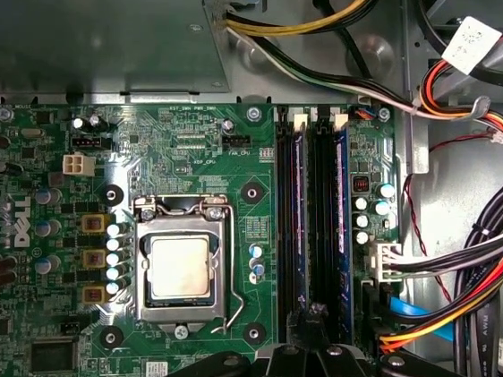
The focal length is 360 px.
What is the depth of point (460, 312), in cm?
14.6
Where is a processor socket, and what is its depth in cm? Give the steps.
Location: (181, 268)
Endpoints: (177, 235), (179, 298)
Size in the image = sqrt((179 - 177)^2 + (298 - 235)^2) = 63 px
Physical size ≈ 3.2 cm
Distance = focal length * physical size / size in the image = 360 * 3.2 / 63 = 18.3 cm
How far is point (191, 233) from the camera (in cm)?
18.6
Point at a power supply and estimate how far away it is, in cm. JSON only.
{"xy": [106, 30], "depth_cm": 13.0}
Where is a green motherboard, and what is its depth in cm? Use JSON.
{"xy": [186, 147], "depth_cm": 19.3}
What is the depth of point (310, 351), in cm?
11.5
